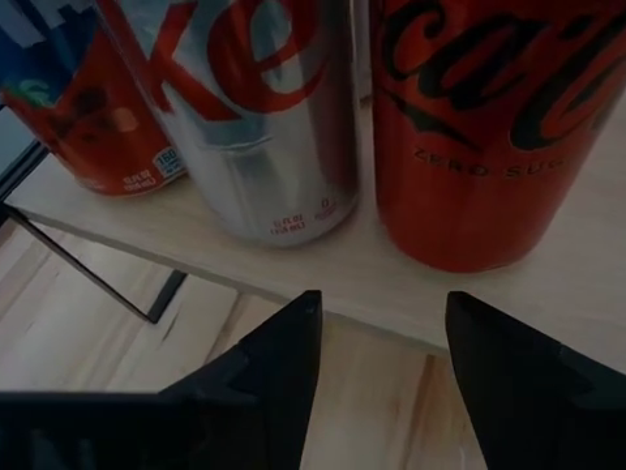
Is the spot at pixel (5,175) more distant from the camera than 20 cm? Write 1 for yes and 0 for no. 1
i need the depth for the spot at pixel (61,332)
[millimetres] 335
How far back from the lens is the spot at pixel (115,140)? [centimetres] 16.3
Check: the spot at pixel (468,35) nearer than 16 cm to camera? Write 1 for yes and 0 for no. 1
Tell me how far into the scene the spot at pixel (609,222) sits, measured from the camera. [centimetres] 15.9
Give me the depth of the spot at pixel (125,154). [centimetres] 17.0
